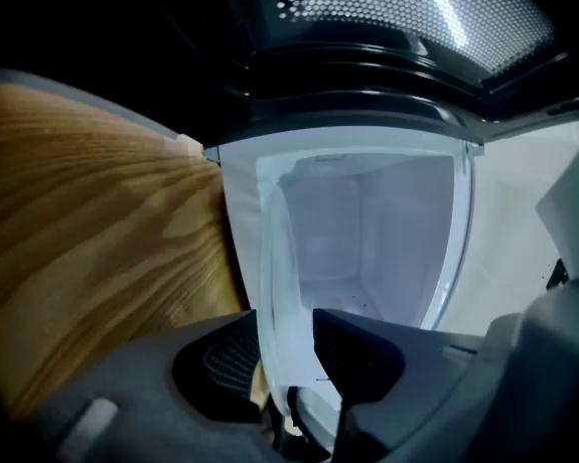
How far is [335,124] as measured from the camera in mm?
85

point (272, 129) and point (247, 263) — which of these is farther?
point (247, 263)

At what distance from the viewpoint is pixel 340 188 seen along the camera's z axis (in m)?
0.348

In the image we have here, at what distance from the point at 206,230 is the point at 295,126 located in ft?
0.337

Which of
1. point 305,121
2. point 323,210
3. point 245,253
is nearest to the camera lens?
point 305,121

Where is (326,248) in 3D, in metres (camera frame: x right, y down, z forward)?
(0.095, 0.042, 0.379)

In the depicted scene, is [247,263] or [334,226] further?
[334,226]

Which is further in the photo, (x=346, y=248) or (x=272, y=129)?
(x=346, y=248)

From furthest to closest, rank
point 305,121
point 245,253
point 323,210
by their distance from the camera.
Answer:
1. point 323,210
2. point 245,253
3. point 305,121

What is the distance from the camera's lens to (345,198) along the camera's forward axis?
1.159 ft

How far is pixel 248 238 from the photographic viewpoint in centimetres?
12.4

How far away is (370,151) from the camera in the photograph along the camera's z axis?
10.3 centimetres

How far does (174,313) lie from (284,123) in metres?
0.136

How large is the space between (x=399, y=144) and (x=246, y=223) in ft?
0.462

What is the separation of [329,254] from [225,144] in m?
0.341

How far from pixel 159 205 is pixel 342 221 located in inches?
14.18

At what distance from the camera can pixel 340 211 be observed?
362 millimetres

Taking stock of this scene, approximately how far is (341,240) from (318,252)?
0.218ft

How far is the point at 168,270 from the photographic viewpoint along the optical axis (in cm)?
7.7

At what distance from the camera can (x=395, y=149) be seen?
3.95 inches

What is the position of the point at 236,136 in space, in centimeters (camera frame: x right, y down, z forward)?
(-3.3, -6.0, 8.5)

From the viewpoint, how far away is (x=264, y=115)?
0.070m

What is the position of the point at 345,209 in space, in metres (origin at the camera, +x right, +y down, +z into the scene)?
(0.138, -0.054, 0.359)
